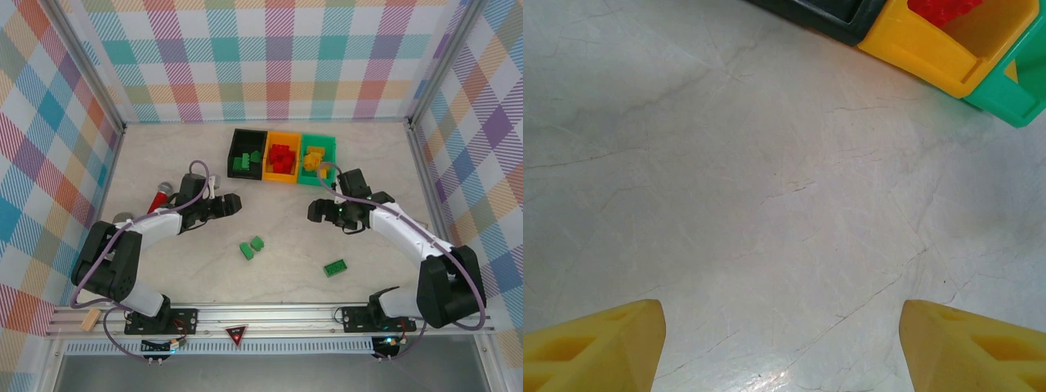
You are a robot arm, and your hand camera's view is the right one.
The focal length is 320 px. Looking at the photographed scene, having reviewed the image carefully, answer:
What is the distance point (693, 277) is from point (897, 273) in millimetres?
146

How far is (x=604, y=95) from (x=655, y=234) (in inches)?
2.33

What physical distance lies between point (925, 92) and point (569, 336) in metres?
0.288

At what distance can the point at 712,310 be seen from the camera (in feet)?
0.465

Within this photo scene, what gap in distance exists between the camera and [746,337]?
150 mm

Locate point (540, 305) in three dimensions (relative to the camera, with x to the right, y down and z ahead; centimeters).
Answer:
(-8.1, 3.7, 10.7)

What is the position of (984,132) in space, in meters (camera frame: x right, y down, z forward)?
(0.213, -0.067, 0.330)

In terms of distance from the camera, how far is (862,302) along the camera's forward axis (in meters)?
0.197

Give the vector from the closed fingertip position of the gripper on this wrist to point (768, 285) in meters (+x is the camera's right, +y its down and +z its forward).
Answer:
(-0.006, 0.009, 0.067)

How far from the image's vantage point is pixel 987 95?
25.1 cm

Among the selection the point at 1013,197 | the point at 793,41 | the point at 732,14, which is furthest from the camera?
the point at 1013,197

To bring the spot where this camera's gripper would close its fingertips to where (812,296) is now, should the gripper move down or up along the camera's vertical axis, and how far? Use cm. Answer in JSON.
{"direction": "down", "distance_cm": 1.9}

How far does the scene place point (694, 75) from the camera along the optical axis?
14.9 centimetres

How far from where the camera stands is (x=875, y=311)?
0.668 ft

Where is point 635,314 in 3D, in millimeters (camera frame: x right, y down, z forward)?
(-35, 29, 79)

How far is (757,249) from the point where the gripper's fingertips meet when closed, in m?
0.068

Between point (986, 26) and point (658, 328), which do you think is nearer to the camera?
point (658, 328)

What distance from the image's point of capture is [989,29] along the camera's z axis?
0.743 ft

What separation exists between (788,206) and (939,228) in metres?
0.153

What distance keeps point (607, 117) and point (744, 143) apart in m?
0.062

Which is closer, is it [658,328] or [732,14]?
[658,328]

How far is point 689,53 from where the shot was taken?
14.9cm

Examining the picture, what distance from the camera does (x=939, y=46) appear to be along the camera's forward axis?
203 millimetres

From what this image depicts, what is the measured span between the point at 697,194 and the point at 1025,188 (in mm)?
409

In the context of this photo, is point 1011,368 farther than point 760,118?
No

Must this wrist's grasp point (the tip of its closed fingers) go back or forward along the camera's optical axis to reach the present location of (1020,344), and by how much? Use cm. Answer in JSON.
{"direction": "back", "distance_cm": 2.5}

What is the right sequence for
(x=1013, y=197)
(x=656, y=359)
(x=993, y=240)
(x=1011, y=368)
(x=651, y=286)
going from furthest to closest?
(x=1013, y=197) → (x=993, y=240) → (x=651, y=286) → (x=656, y=359) → (x=1011, y=368)
